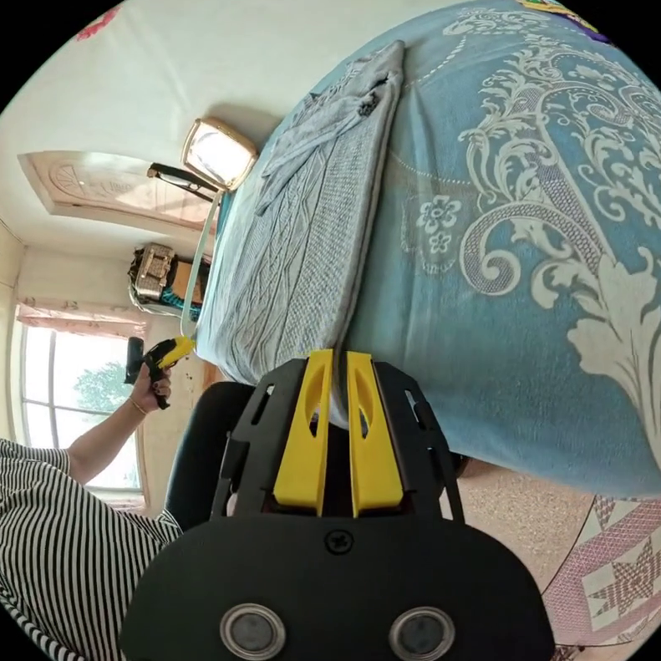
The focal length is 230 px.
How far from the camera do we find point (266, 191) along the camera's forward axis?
0.504m

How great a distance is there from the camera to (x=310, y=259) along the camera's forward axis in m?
0.274

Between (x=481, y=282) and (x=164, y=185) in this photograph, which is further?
(x=164, y=185)

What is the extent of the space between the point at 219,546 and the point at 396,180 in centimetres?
27.8

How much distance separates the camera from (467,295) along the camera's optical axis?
0.421 feet

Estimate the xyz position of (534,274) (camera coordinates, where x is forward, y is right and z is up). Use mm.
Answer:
(98, 111, 35)

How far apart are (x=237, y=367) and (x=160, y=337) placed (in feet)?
9.471

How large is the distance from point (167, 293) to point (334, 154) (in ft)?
8.004

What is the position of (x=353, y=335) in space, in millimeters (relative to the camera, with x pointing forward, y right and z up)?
(195, 20, -4)

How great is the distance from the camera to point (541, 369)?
85 millimetres

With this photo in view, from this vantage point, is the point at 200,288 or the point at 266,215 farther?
the point at 200,288

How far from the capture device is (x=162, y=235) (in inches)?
70.14

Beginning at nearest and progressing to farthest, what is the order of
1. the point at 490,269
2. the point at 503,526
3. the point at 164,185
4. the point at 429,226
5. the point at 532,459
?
the point at 532,459 → the point at 490,269 → the point at 429,226 → the point at 503,526 → the point at 164,185

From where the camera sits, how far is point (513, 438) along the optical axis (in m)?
0.091

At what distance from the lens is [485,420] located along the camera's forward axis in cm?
10.4

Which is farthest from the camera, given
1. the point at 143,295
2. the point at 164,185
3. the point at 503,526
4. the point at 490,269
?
the point at 143,295

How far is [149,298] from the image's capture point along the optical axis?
206.6cm

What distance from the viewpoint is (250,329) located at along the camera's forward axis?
1.198 feet

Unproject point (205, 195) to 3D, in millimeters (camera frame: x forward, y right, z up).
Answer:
(1275, -799, 888)

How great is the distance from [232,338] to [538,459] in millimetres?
455

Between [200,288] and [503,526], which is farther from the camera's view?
[200,288]

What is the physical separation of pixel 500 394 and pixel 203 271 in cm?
272.4

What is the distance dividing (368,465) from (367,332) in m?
0.129
